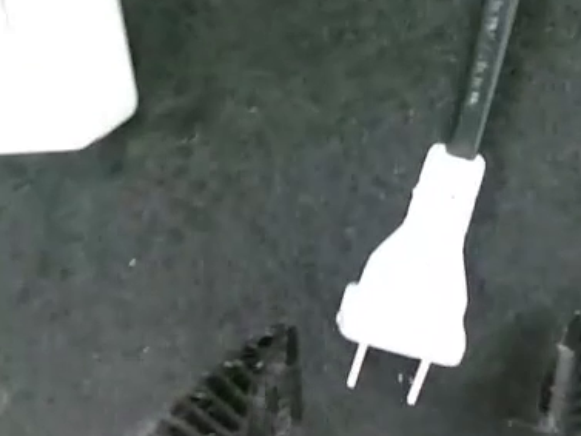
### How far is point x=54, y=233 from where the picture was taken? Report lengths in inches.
5.6 in.

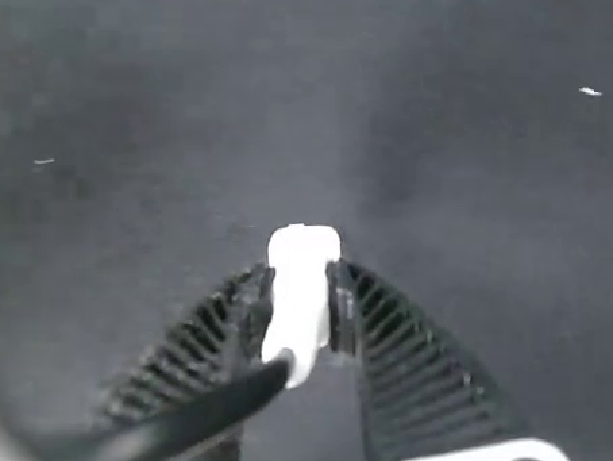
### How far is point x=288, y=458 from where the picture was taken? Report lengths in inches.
7.3 in.

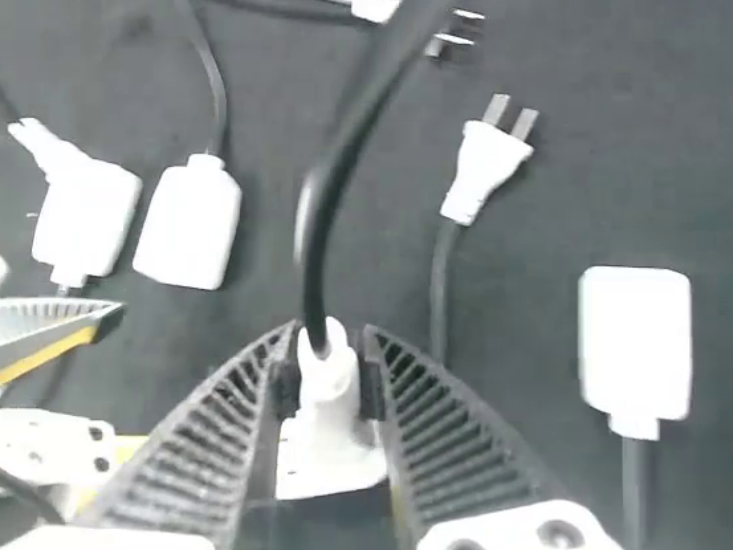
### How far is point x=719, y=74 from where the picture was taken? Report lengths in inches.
9.2 in.

